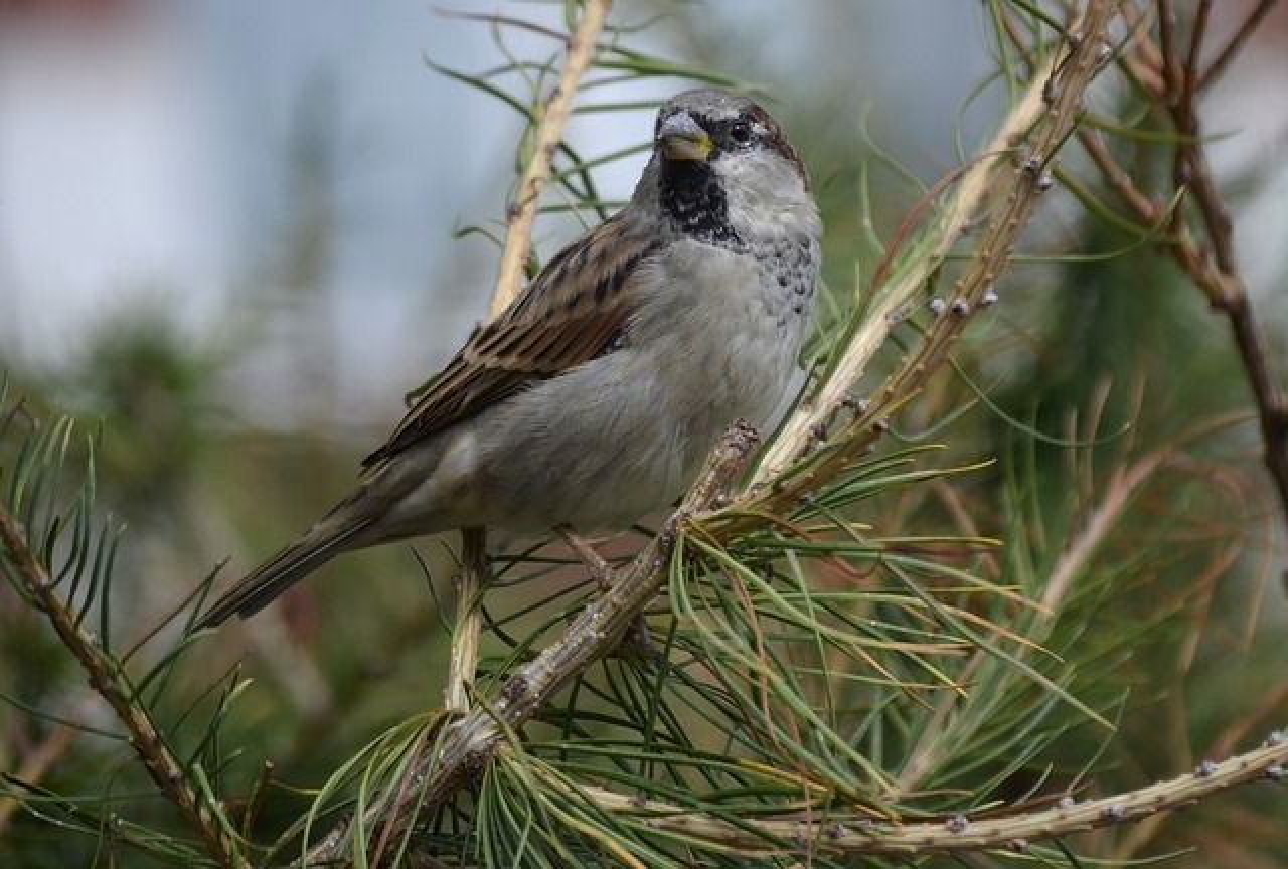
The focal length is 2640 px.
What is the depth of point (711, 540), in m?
0.331
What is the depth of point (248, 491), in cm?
51.2
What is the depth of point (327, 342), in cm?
52.3
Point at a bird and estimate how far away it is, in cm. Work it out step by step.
Pixel: (600, 359)
Edges: (196, 624), (806, 178)
Span in pixels = √((806 − 196)² + (624 − 178)²) = 756 px
Real span ≈ 13.5 cm
Depth = focal length × real span / span in pixels = 2640 × 13.5 / 756 = 47.1 cm
